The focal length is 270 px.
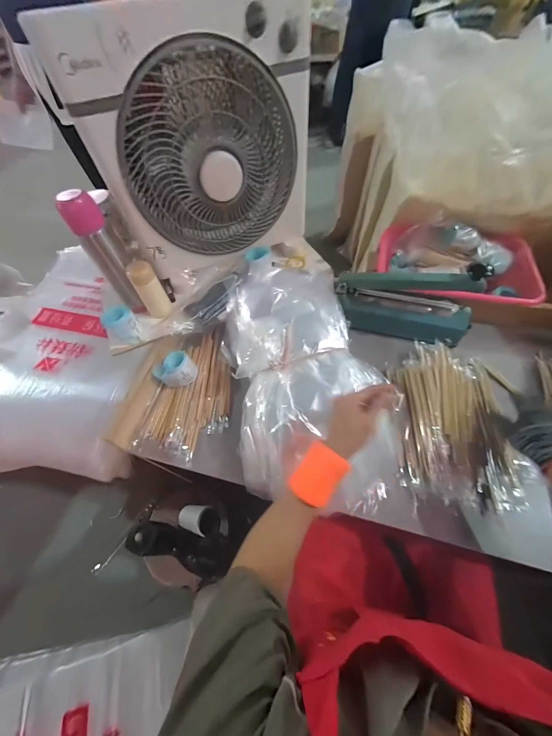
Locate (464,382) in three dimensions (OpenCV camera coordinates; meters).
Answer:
(0.372, 0.029, 0.529)

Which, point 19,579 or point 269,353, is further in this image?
point 19,579

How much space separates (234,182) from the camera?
0.52 meters

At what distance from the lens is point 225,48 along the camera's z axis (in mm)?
400

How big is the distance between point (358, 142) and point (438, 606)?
1.53 m

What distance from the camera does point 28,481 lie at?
1114mm

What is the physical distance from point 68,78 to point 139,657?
49.11 inches

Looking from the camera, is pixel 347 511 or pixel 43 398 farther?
pixel 43 398

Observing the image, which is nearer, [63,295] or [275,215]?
[275,215]

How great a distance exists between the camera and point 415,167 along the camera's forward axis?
64.5 cm

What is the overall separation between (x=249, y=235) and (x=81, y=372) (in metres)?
0.56

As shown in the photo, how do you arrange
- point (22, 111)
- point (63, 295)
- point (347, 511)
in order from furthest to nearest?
point (22, 111) → point (63, 295) → point (347, 511)

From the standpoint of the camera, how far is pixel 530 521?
0.43 meters

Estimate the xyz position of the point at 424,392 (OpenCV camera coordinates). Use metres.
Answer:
(0.287, 0.048, 0.520)

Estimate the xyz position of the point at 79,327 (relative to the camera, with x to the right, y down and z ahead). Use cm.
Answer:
(-56.9, -11.8, 77.7)

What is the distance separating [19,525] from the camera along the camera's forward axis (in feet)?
3.57

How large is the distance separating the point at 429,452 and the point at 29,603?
1.21 meters

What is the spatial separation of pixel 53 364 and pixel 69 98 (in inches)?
23.20

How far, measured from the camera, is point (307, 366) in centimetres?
51.7

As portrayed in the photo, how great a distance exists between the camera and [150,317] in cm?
63.0

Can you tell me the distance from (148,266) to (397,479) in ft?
2.06

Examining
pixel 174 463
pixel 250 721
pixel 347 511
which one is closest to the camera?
pixel 250 721

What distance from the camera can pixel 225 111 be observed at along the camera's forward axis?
1.483 ft
